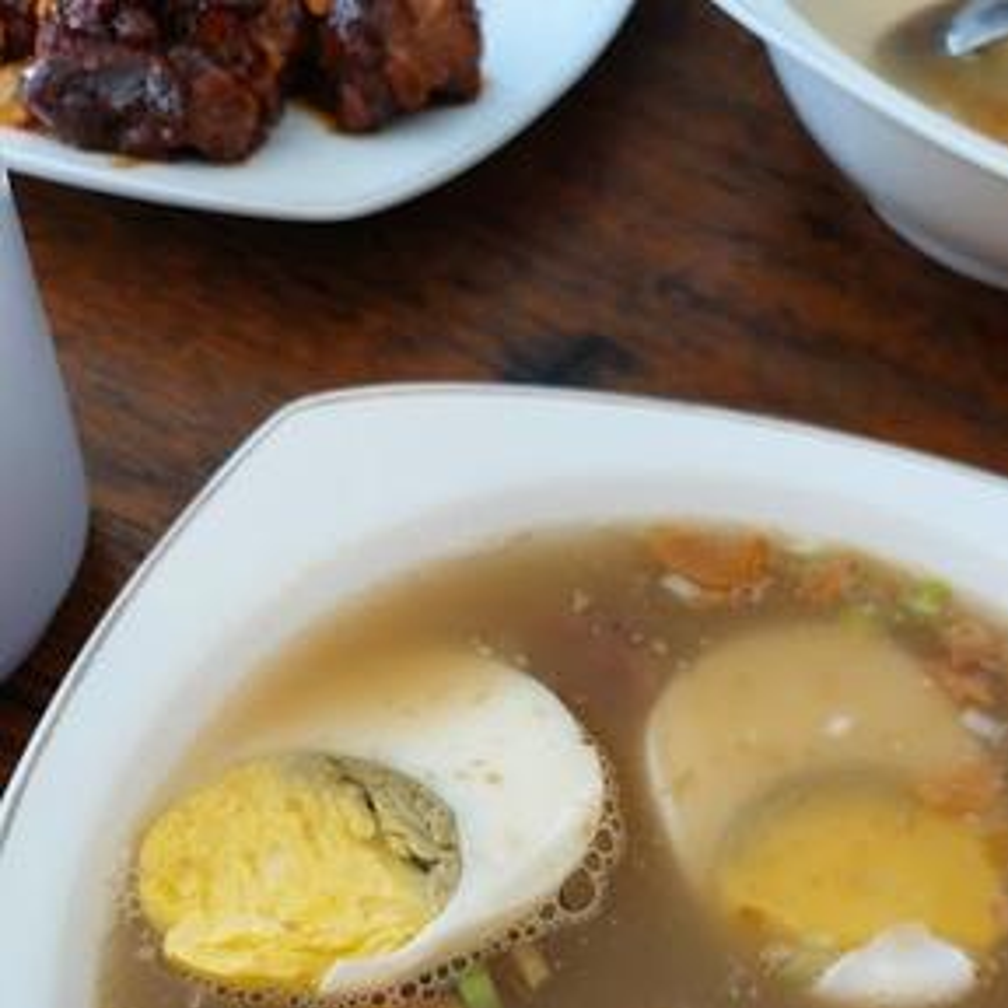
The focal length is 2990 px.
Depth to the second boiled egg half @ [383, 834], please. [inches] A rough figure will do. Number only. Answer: 13
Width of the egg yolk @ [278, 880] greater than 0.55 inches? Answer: yes
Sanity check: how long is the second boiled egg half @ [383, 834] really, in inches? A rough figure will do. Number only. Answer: 2
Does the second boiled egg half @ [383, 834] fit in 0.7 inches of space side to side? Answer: no
